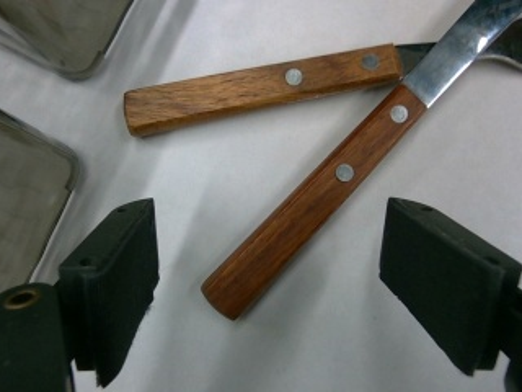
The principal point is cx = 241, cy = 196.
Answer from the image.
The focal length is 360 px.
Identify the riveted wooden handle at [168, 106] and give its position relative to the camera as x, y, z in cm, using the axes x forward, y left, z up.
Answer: (12.4, 2.5, 3.1)
